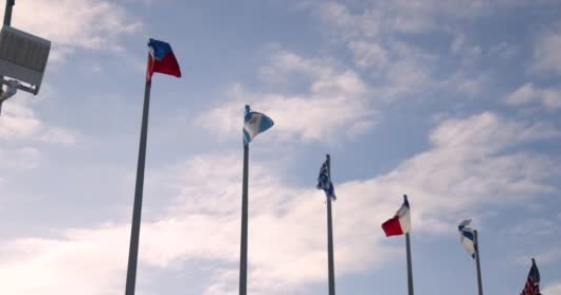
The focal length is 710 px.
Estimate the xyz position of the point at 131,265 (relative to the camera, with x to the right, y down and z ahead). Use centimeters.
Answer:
(-381, 304, 1812)

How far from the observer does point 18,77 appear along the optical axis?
12968mm

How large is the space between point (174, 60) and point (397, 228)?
18837 millimetres

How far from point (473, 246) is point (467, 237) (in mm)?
760

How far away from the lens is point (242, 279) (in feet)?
76.9

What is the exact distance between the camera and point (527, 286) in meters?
49.1

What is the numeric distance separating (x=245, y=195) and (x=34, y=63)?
1294 cm

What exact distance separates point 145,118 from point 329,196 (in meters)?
13.7

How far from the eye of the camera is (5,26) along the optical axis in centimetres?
1281

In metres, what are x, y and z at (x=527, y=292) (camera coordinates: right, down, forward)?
(16.89, 9.91, 48.76)

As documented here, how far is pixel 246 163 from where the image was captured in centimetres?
2593

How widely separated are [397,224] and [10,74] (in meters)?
26.8

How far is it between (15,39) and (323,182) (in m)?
21.5

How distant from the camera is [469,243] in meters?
44.4

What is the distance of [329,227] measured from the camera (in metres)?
31.5

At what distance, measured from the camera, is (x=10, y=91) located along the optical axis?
41.9 feet

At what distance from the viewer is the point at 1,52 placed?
1284cm

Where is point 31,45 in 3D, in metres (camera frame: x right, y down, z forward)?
(-4.59, -1.87, 12.97)
